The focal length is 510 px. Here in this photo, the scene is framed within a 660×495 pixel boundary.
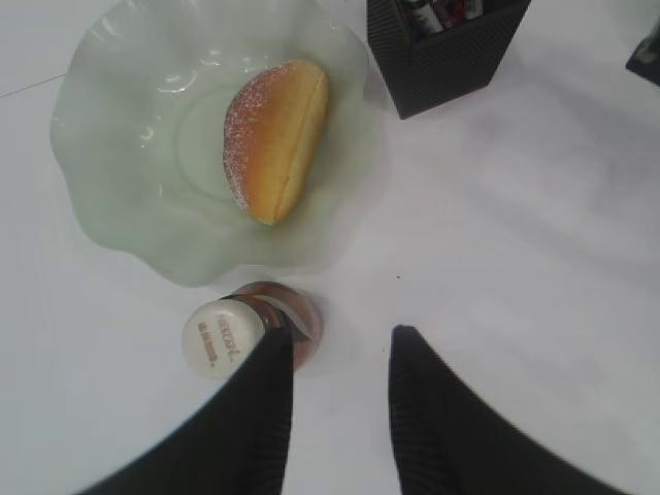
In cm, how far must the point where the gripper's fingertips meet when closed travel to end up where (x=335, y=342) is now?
24.5

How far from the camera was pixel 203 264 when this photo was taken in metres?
0.339

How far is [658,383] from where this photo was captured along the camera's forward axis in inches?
13.39

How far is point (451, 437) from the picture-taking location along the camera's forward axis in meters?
0.075

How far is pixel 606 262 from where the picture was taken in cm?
35.4

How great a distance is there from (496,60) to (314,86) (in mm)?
122

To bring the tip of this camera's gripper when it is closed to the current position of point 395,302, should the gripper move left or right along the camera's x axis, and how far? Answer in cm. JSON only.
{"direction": "right", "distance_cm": 4.4}

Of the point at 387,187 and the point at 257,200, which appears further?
the point at 387,187

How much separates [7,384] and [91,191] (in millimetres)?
163

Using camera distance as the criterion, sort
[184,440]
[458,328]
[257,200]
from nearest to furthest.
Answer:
[184,440], [257,200], [458,328]

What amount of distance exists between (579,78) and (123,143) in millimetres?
337

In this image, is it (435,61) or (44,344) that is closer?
(435,61)

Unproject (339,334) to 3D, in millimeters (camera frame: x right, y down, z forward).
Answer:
(7, 74, 361)

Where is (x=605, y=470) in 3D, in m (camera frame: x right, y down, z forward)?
(0.180, 0.157, 0.335)

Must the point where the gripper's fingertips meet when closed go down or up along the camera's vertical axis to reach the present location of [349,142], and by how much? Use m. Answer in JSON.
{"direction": "up", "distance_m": 0.091}

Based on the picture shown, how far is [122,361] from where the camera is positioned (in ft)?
1.218

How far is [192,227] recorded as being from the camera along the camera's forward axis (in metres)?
0.368

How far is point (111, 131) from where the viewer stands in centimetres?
36.5

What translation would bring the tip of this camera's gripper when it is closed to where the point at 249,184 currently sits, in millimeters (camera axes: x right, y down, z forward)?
(-55, -62, 205)

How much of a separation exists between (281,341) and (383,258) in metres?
0.263

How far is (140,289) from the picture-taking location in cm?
37.8

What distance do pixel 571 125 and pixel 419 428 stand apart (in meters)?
0.343

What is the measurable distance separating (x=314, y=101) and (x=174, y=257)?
0.139 meters

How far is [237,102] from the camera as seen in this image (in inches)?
12.95

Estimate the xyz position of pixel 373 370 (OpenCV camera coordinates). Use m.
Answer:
(0.030, 0.098, 0.356)

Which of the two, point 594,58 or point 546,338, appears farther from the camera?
point 594,58

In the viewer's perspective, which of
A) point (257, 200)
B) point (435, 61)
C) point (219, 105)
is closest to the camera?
point (435, 61)
